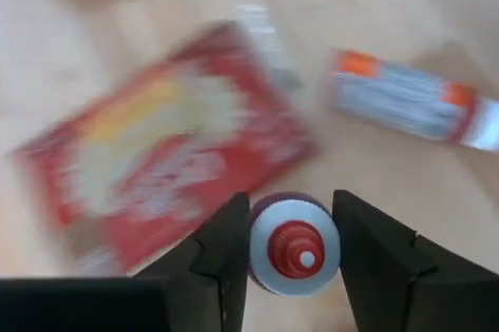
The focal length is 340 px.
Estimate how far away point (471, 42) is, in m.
0.217
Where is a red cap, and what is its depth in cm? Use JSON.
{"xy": [295, 240], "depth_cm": 9.2}
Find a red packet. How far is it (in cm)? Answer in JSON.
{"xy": [194, 133], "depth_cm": 20.7}
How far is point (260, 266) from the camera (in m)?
0.096
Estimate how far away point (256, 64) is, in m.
0.213
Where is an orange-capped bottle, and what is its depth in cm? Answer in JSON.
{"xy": [422, 104], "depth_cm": 17.9}
